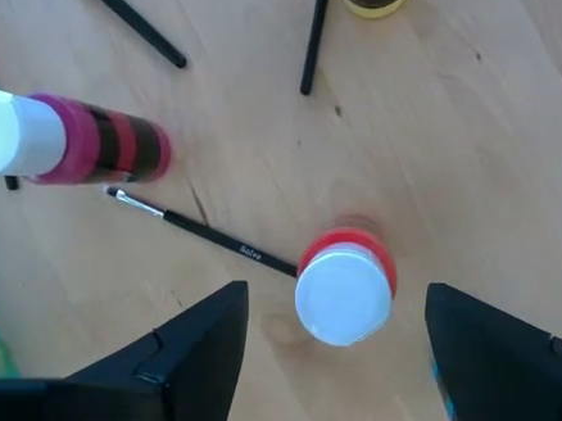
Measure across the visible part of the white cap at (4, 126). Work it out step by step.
Physical size ≈ 2.5 cm
Edge pixels: (3, 173), (6, 92)
Size in pixels = √((6 - 3)² + (173 - 92)²) = 81 px
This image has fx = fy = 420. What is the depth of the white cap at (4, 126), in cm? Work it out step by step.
Depth = focal length × physical size / size in pixels = 420 × 2.5 / 81 = 13.0 cm
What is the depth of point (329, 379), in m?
0.22
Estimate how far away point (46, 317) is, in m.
0.24
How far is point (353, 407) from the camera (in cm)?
22.2
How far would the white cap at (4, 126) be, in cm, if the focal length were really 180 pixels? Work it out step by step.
Depth = focal length × physical size / size in pixels = 180 × 2.5 / 81 = 5.6 cm
